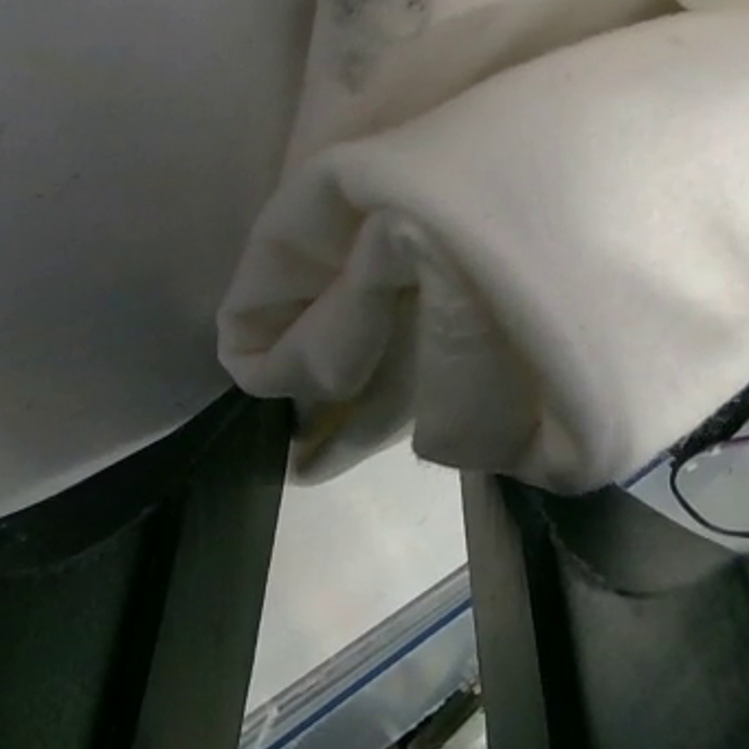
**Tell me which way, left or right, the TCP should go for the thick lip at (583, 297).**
right

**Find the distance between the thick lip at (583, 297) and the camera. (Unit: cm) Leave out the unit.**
9.2

